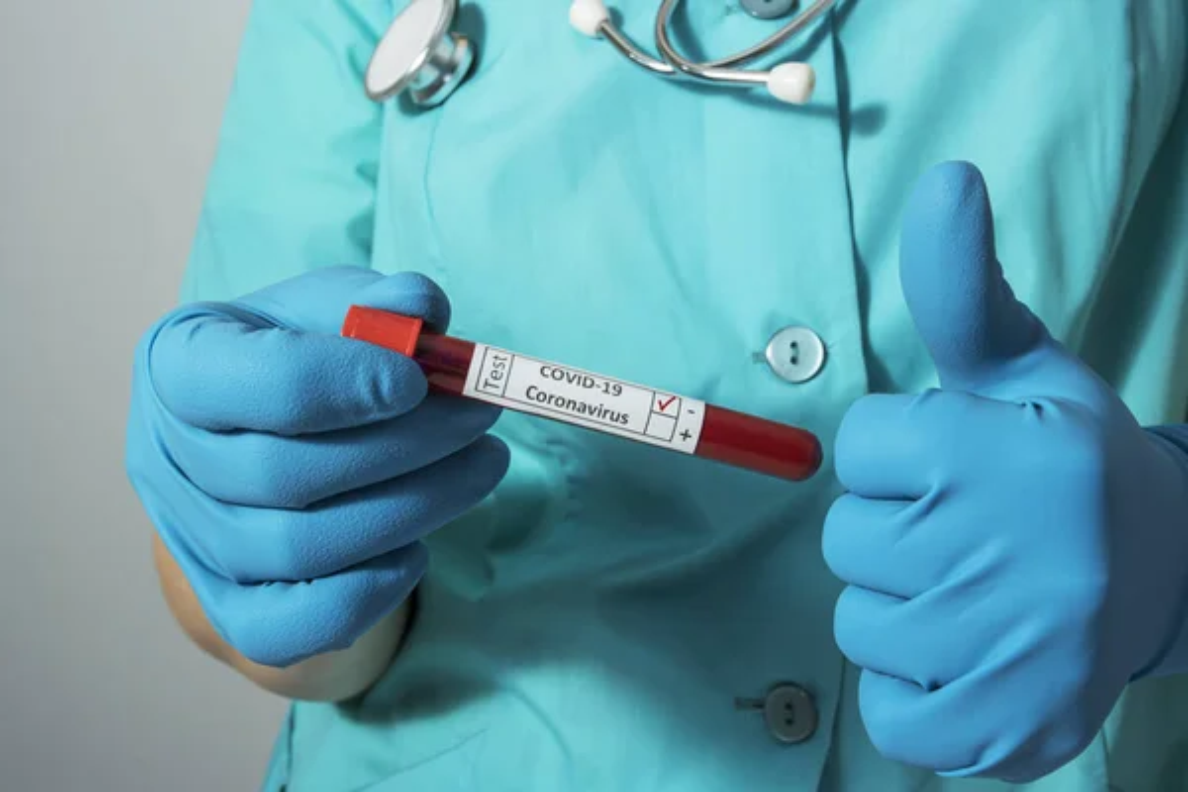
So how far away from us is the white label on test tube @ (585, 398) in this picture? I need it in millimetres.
About 354 mm.
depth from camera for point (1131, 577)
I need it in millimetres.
I'd estimate 343 mm.
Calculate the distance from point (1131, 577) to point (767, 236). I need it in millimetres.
About 114 mm apart.
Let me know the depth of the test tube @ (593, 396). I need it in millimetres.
Around 355 mm.
